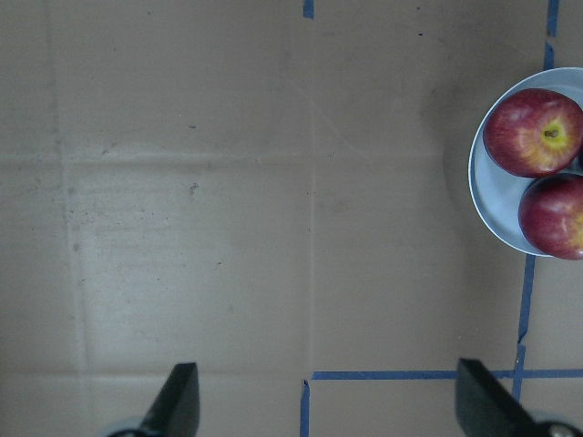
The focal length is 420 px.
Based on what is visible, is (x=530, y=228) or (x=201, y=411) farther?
(x=201, y=411)

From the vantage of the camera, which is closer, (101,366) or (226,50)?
(226,50)

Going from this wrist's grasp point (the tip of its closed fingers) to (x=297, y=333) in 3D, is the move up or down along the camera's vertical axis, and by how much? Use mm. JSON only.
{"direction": "down", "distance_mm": 66}

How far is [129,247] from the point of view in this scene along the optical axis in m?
0.44

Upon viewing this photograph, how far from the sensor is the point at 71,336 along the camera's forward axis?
1.488 feet

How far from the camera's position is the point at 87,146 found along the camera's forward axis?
42.1 centimetres

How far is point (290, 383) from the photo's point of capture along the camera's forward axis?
46.4cm

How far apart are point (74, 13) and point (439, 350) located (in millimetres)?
503

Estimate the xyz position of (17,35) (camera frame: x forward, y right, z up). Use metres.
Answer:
(0.404, -0.265, 0.176)

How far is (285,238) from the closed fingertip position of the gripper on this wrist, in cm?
28.1

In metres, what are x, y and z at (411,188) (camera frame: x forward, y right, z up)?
(0.431, 0.120, 0.030)

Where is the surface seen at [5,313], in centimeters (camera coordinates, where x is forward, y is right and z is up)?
(44.9, -30.7, -10.2)

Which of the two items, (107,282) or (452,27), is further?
(107,282)

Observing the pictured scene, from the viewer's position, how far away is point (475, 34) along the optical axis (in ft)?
1.33

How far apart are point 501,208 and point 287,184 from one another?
0.22 metres

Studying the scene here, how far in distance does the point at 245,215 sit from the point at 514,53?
30.8cm

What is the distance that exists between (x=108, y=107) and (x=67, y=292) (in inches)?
7.78

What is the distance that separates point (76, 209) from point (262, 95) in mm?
222

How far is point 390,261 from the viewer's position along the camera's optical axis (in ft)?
1.45

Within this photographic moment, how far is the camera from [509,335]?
458mm

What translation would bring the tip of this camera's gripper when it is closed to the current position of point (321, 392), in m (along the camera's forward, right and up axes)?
(0.306, 0.019, -0.134)

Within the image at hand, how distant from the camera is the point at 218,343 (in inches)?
17.95

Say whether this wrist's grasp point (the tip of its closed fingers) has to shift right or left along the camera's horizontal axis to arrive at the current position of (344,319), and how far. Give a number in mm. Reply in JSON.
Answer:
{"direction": "right", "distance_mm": 43}

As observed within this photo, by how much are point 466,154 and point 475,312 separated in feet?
0.55

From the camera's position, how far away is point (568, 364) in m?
0.46
